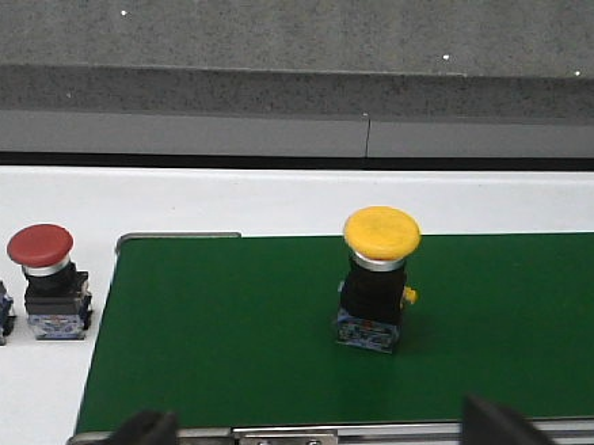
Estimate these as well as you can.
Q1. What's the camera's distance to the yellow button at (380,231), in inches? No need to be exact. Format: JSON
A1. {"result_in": 13}

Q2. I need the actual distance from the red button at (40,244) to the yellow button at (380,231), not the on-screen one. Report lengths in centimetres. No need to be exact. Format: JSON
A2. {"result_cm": 22}

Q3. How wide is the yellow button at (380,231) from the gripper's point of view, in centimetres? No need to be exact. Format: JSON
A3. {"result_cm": 4}

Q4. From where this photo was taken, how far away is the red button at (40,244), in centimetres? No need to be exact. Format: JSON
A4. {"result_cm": 42}

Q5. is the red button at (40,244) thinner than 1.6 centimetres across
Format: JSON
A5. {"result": false}

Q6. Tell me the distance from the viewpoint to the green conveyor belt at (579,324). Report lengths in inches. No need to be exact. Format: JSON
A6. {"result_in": 15}

